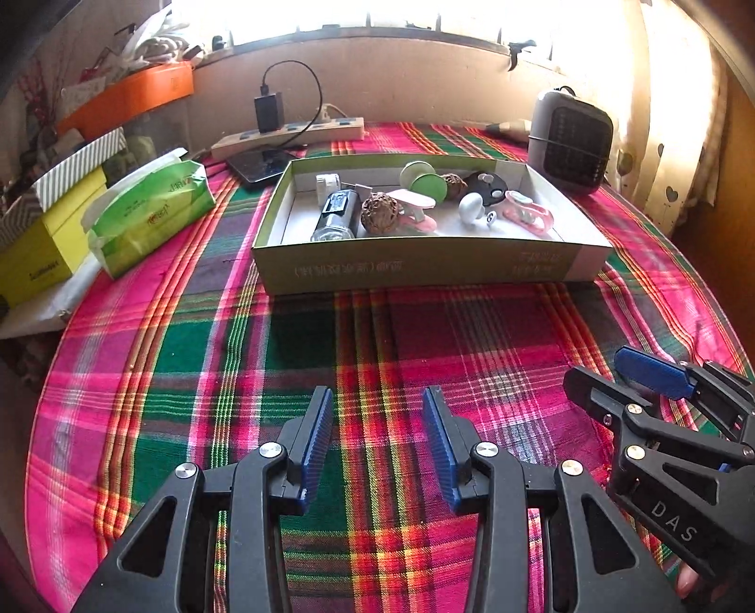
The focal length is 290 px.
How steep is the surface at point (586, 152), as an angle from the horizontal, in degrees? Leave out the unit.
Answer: 82
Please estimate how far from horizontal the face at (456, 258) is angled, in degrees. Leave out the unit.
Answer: 90
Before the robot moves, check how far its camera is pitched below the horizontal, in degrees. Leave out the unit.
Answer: 48
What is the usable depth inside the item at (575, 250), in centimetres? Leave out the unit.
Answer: 3
